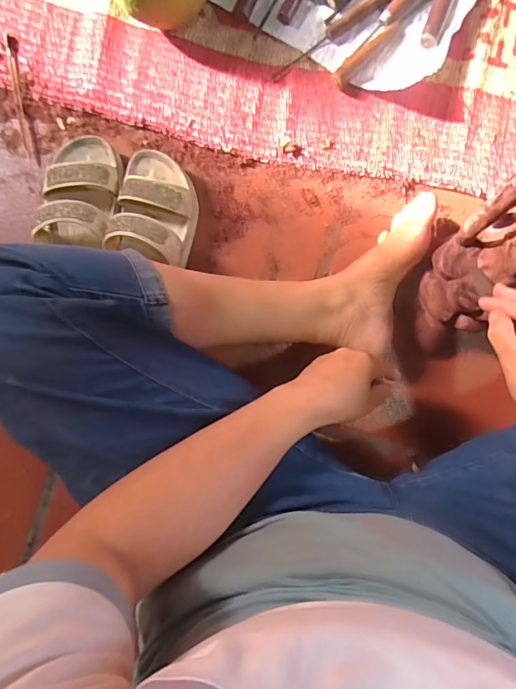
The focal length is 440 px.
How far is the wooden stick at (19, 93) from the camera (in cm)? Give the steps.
Edge pixels: (9, 33), (34, 168)
Actual size ~ 17.9 cm
Size in pixels = sqrt((34 - 9)**2 + (168 - 33)**2) = 137 px
Depth = focal length * actual size / size in pixels = 440 * 17.9 / 137 = 57.5 cm
